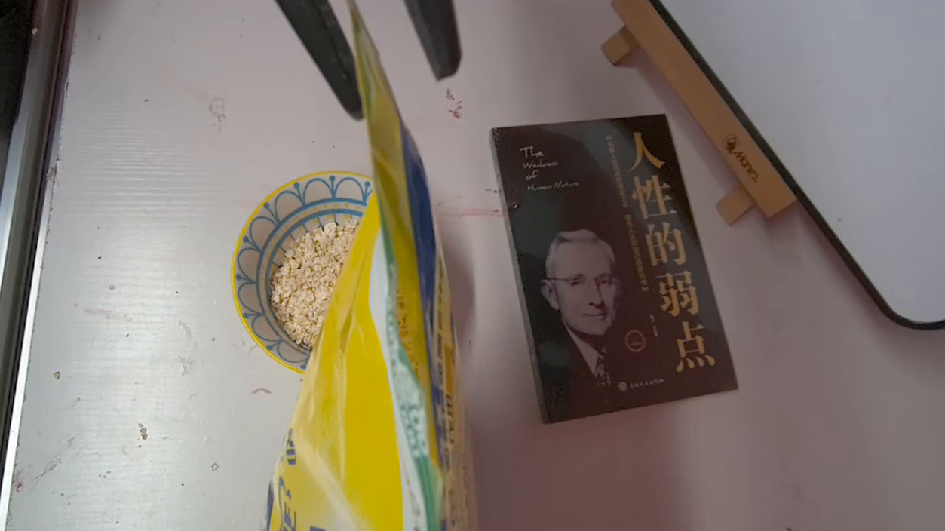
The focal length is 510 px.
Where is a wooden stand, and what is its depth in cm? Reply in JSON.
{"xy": [645, 32], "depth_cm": 37.8}
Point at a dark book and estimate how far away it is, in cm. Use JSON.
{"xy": [625, 327], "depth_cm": 36.6}
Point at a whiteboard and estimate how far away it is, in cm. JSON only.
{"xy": [921, 26], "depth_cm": 29.4}
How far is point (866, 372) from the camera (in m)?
0.400
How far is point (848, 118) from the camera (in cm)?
33.1
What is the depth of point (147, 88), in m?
0.371
